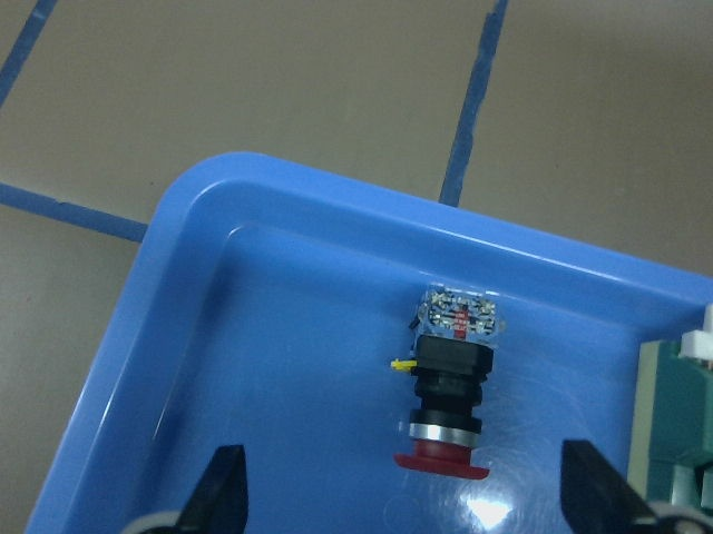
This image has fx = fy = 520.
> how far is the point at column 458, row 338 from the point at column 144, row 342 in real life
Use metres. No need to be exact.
0.13 metres
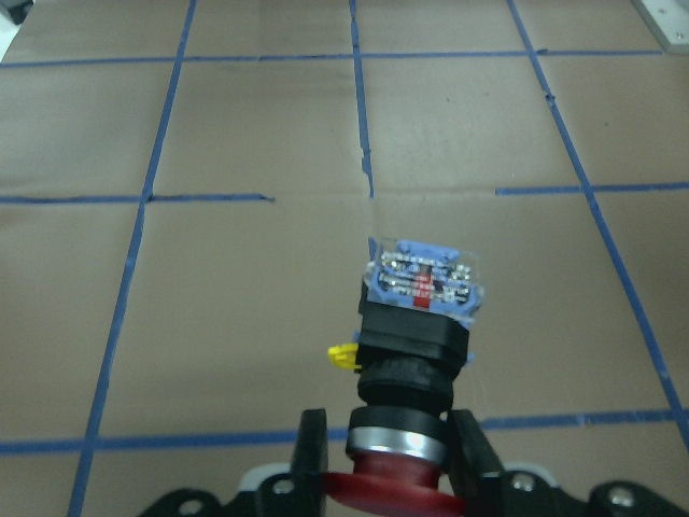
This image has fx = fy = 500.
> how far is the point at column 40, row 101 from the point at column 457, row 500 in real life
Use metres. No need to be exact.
0.72 metres
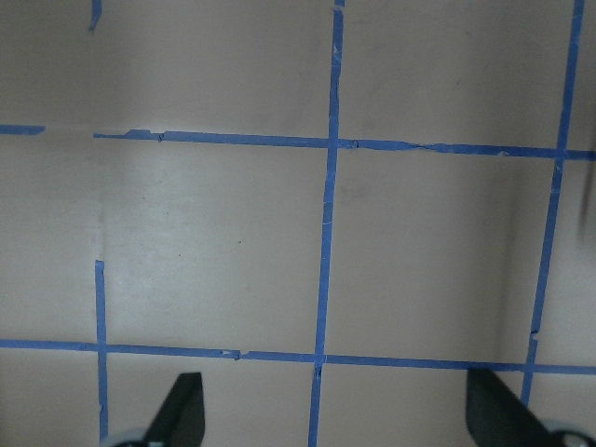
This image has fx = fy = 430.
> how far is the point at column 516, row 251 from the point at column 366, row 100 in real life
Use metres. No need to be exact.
0.23 metres
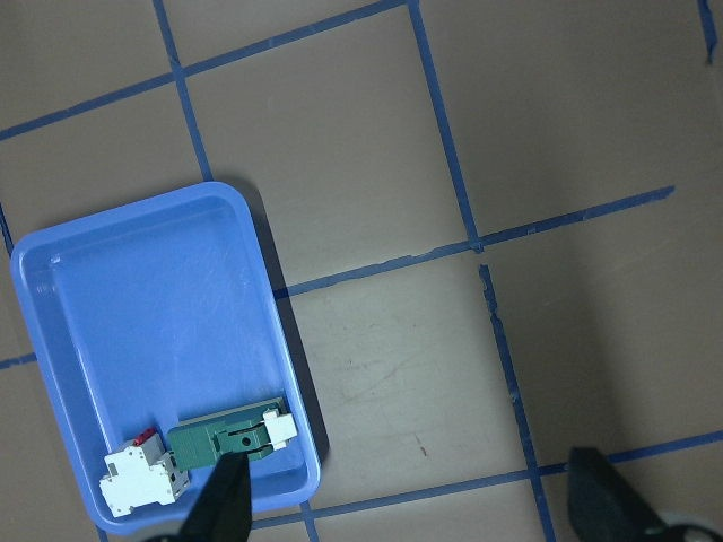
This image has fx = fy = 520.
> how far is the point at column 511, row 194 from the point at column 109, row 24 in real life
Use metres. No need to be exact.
0.43 metres
